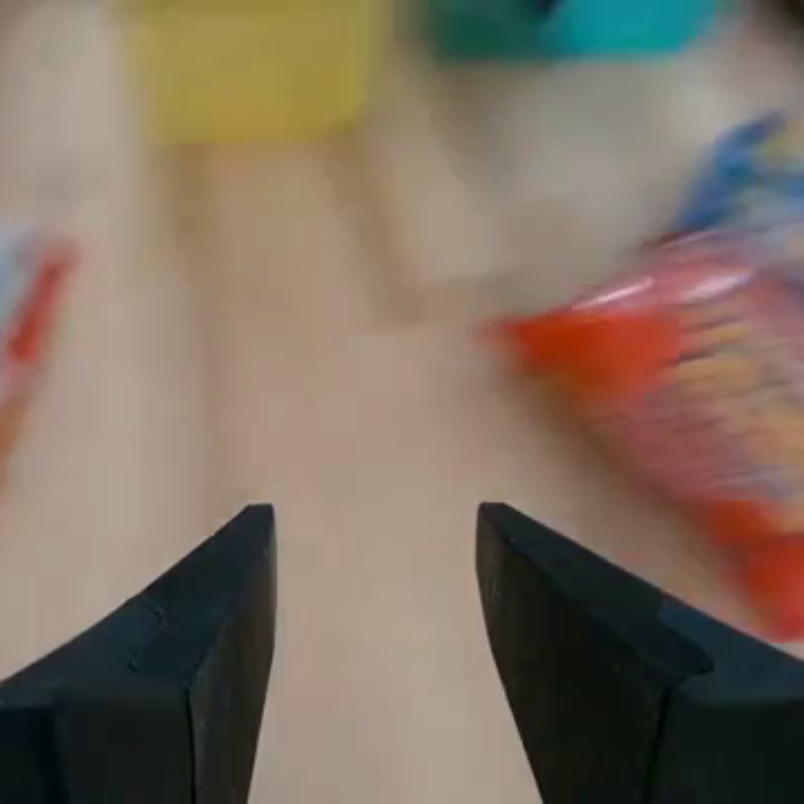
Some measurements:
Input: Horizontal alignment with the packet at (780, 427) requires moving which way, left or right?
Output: right
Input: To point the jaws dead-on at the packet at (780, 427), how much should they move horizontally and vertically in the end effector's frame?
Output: 0.142 m right, then 0.034 m down
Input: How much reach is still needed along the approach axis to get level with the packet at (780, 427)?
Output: 0.124 m
